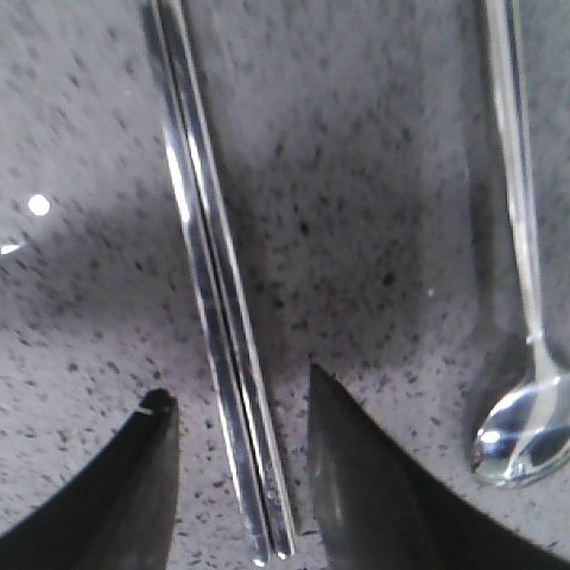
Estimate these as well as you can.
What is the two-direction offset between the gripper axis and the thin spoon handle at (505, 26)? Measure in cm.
right: 6.0cm, up: 7.6cm

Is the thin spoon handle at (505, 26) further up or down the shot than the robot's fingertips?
up

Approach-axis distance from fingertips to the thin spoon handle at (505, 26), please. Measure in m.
0.054m

